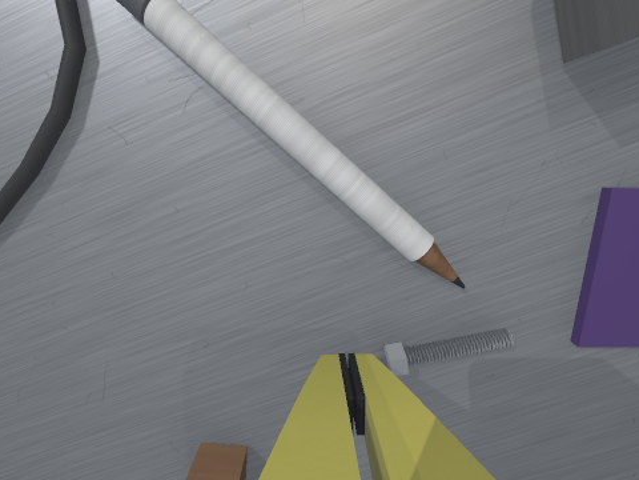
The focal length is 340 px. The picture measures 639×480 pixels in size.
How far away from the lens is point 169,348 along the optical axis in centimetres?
10.9

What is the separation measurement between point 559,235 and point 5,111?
0.161 meters

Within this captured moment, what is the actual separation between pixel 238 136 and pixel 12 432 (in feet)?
0.429

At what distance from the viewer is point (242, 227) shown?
0.327ft

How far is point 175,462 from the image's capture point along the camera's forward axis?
12.0 cm

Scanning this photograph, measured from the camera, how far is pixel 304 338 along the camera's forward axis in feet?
0.356

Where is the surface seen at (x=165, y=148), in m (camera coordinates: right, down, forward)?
(-0.043, -0.026, 0.094)

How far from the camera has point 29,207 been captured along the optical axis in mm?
98

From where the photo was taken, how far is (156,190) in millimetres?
97

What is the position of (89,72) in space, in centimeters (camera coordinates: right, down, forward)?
(-6.2, -4.5, 8.9)

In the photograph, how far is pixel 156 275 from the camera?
0.338 ft

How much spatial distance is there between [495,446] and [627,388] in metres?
0.047

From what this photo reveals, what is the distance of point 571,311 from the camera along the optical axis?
107 millimetres

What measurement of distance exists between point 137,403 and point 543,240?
141 mm
